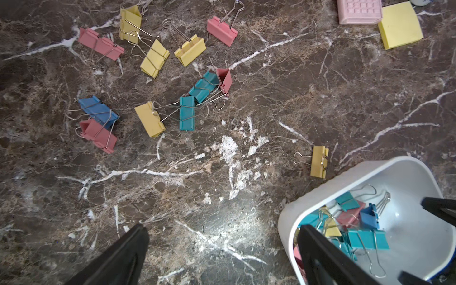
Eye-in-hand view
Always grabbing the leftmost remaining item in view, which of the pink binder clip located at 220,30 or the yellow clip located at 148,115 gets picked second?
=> the pink binder clip
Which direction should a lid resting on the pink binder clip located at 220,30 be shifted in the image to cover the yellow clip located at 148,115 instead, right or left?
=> left
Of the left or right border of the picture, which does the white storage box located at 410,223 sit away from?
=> left
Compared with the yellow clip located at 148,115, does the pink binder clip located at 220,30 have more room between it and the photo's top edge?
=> no
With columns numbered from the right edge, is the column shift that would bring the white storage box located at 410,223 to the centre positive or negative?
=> positive
